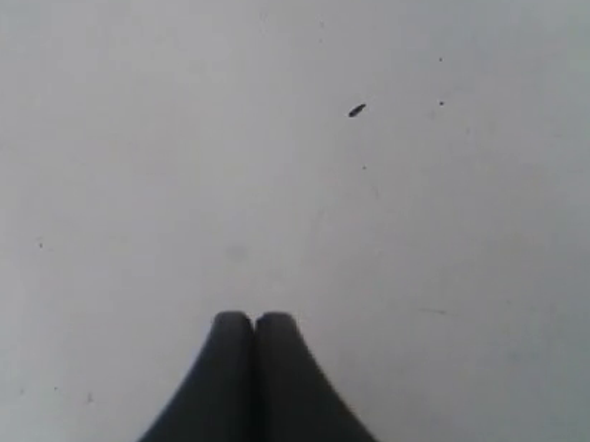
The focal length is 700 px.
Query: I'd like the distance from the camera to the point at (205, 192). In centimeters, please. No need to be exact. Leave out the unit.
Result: 21
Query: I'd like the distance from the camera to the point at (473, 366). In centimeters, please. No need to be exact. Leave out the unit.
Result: 20
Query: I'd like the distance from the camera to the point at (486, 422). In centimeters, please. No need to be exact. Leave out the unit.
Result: 20
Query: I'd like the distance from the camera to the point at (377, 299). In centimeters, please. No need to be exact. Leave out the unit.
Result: 21
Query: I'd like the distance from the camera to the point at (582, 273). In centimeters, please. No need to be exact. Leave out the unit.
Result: 22
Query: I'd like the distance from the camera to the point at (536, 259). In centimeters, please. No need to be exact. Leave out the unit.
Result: 22
